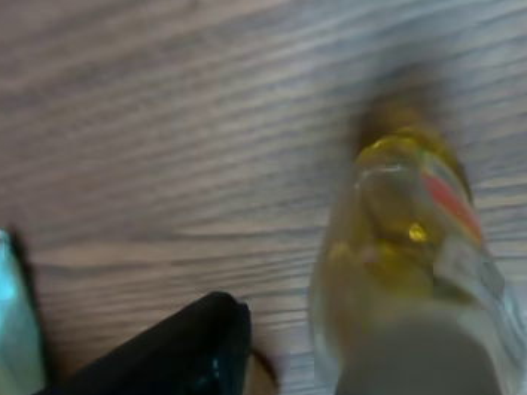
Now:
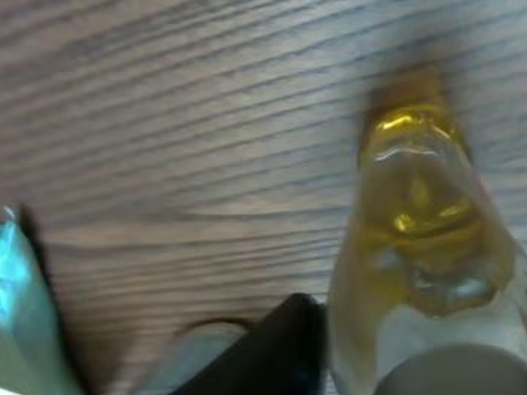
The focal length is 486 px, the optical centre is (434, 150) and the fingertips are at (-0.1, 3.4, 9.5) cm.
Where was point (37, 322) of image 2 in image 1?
[22, 340]
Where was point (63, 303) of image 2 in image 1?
[49, 322]
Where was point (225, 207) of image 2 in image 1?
[212, 227]
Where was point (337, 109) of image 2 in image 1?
[320, 134]
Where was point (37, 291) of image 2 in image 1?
[24, 309]
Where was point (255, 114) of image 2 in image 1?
[242, 138]
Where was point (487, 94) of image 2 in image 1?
[458, 121]
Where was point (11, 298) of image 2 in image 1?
out of view
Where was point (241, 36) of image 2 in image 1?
[231, 67]
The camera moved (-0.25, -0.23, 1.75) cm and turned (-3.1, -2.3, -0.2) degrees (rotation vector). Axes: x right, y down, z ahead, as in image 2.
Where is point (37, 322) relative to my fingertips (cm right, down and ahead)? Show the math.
In image 1: (22, 340)
Lens distortion: small
Without the rotation = (22, 340) rotated by (3.1, 2.3, 0.2) degrees = (61, 303)
Disparity in x = 61 − 37 = 24 px
Pixels from centre = 61 − 434 = -373 px
Depth = (focal length × move right − pixels from centre × move ahead) / disparity = (486 × (-0.25) − (-373) × 1.75) / 24 = (-121.5 − (-652.75)) / 24 = 531.25 / 24 = 22.1 cm
Right of the camera ≈ -18.3 cm
Down from the camera ≈ 8.0 cm
Offset = (right, down, depth) − fingertips = (-18.3, 8.0, 22.1) − (-0.1, 3.4, 9.5) = (-18.2, 4.6, 12.6) cm
Would closing now pinch that exact spot? no
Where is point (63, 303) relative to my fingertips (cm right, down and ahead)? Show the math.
In image 1: (49, 322)
Lens distortion: small
Without the rotation = (49, 322) rotated by (3.1, 2.3, 0.2) degrees = (85, 287)
Disparity in x = 85 − 63 = 22 px
Pixels from centre = 85 − 434 = -349 px
Depth = (focal length × move right − pixels from centre × move ahead) / disparity = (486 × (-0.25) − (-349) × 1.75) / 22 = (-121.5 − (-610.75)) / 22 = 489.25 / 22 = 22.2 cm
Right of the camera ≈ -17.2 cm
Down from the camera ≈ 7.1 cm
Offset = (right, down, depth) − fingertips = (-17.2, 7.1, 22.2) − (-0.1, 3.4, 9.5) = (-17.1, 3.7, 12.7) cm
Would closing now pinch that exact spot? no
